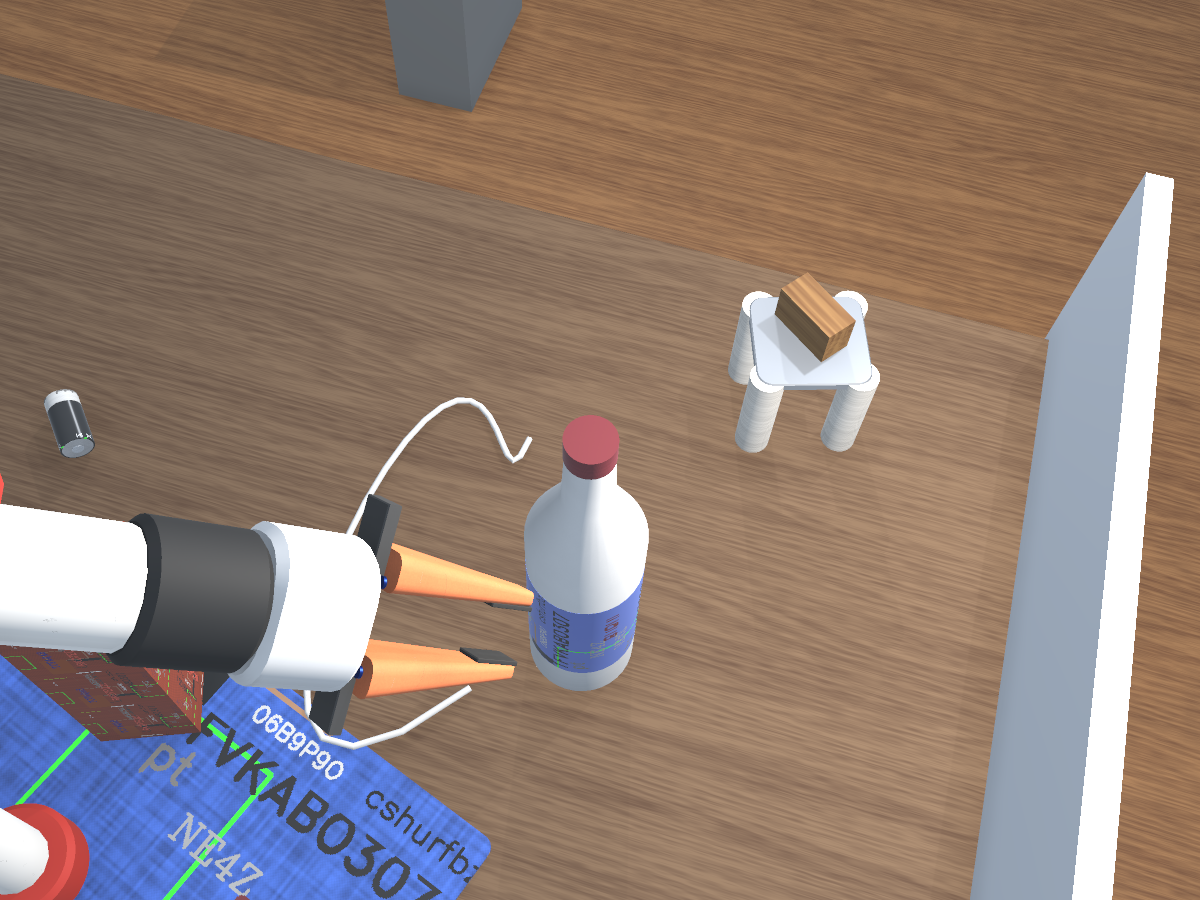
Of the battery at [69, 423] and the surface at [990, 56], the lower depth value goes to the battery at [69, 423].
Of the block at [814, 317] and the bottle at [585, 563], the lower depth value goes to the bottle.
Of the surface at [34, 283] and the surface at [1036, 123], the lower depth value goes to the surface at [34, 283].
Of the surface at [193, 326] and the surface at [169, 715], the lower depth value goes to the surface at [169, 715].
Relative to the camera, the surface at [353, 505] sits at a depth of 0.954 m.
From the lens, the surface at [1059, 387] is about 0.968 m away.
